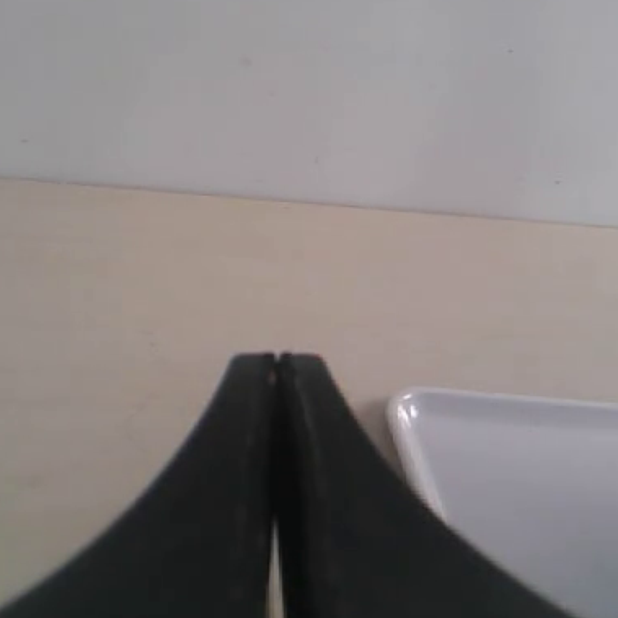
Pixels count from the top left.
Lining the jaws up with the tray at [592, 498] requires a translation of 16.9 centimetres right and 23.2 centimetres down.
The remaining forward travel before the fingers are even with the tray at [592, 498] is 25.2 centimetres.
